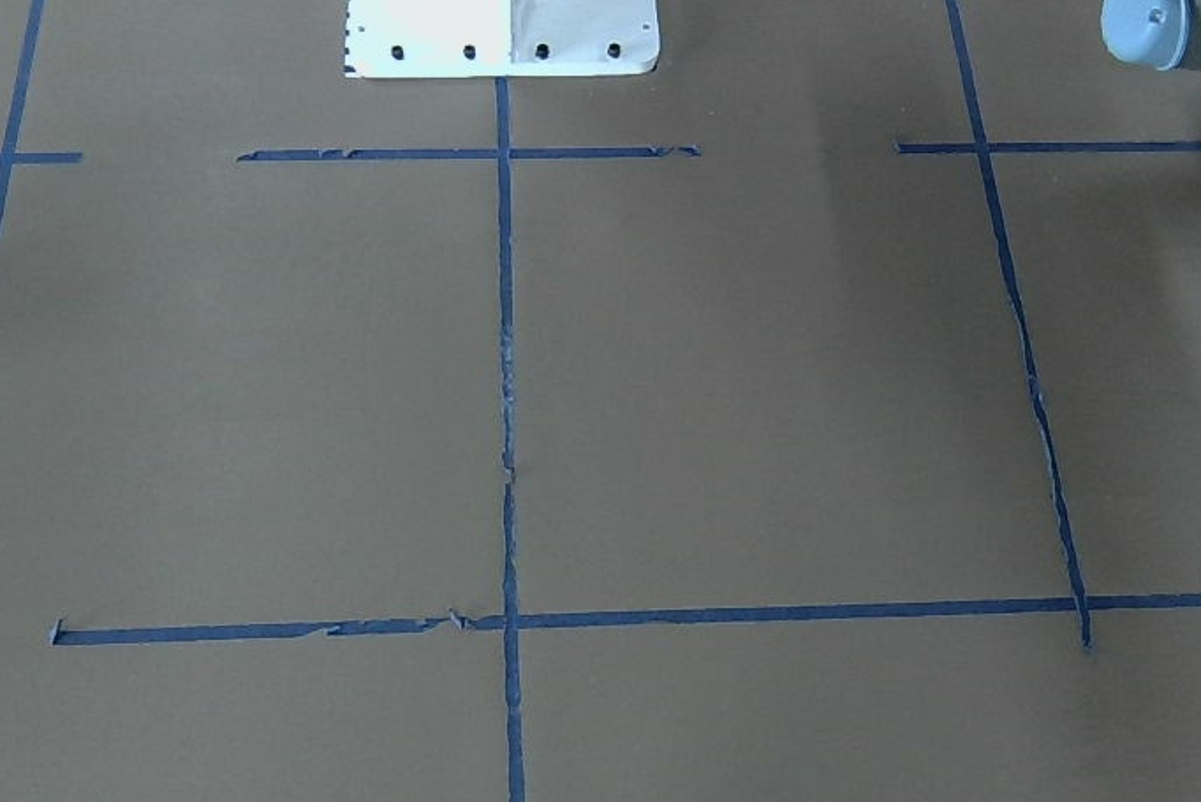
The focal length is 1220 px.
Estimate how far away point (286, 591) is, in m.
0.839
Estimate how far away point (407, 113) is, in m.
1.009
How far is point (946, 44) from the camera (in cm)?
106.6
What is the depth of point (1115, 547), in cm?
88.0
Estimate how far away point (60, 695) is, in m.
0.805
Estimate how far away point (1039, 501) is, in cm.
88.9
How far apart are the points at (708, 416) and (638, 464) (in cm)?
6.7
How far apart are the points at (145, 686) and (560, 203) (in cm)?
48.0
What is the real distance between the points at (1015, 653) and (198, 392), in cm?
61.5
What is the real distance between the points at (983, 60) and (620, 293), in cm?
40.6
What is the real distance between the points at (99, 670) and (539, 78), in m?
0.582
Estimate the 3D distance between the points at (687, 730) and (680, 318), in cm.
32.0
